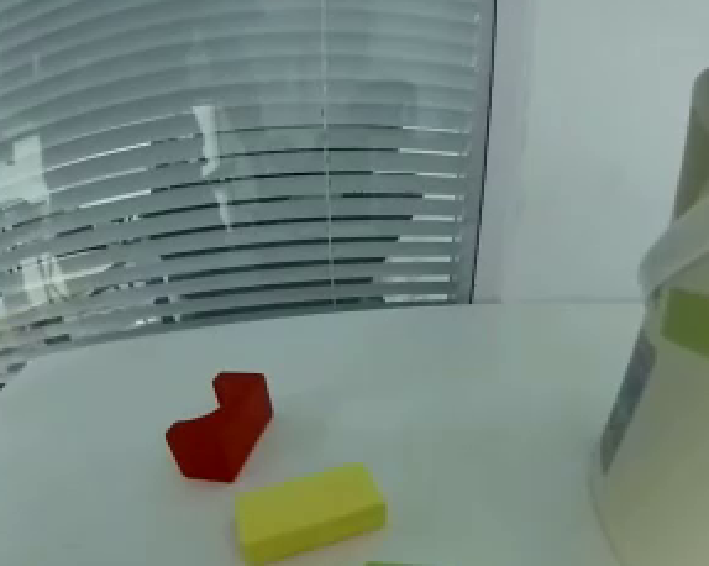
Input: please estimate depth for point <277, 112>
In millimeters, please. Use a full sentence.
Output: The distance between the lens and point <277, 112> is 380 mm.
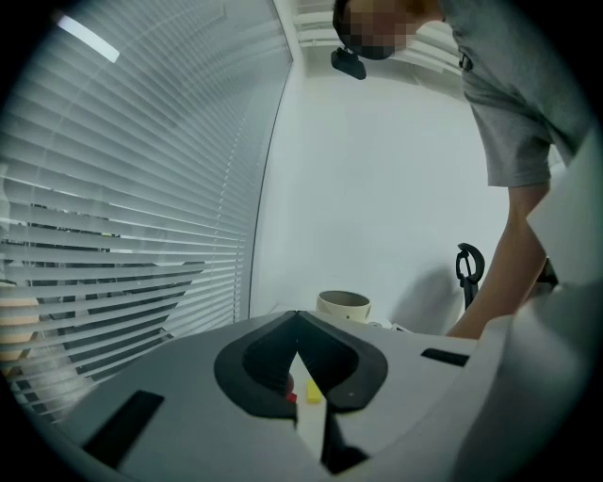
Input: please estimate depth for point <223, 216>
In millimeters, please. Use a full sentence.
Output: The distance between the lens and point <223, 216> is 382 mm.
